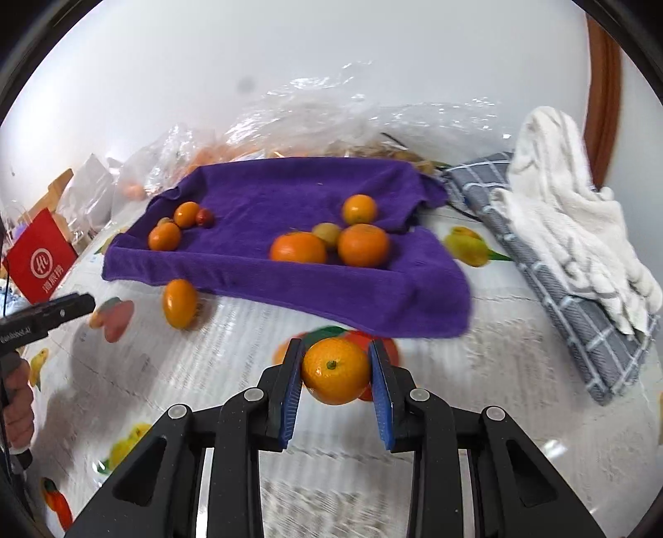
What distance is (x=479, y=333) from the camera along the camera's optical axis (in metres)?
0.165

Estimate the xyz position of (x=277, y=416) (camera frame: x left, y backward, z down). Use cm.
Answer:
(1.8, -6.9, 4.1)

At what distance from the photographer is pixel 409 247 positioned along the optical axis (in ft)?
0.631

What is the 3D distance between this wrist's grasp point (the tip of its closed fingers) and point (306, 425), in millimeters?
52

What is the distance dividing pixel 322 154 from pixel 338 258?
0.646 ft

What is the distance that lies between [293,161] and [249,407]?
1.057 ft

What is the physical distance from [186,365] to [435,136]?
0.371 m

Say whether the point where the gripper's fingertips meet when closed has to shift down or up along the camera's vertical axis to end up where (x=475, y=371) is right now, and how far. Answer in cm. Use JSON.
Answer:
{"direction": "down", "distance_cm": 2.3}

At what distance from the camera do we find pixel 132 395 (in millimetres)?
138

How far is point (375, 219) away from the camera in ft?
0.800

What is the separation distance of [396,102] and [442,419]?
0.381 metres

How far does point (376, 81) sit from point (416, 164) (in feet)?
0.449

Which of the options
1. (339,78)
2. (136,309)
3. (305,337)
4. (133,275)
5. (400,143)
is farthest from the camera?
(400,143)

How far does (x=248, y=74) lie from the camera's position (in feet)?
1.067

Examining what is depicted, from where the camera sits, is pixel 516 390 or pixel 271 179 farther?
pixel 271 179

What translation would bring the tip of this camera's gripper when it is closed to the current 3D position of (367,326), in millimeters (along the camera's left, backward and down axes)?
(-20, -40, -7)

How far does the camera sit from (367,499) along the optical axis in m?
0.099

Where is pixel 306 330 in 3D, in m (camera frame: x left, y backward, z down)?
(0.021, -0.179, 0.034)

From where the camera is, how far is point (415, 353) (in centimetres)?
16.0

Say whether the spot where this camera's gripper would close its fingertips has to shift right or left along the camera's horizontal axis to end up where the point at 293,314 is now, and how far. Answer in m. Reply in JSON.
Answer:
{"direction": "left", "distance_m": 0.033}

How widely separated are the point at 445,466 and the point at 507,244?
0.228 meters

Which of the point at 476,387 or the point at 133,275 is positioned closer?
the point at 476,387

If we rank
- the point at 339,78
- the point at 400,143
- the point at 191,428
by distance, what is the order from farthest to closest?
the point at 400,143
the point at 339,78
the point at 191,428

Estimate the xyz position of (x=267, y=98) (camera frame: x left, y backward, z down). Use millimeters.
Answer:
(116, -337, -309)

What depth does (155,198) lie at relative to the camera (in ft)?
0.905

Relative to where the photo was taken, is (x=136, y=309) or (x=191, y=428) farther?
(x=136, y=309)

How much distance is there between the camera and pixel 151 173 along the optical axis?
340mm
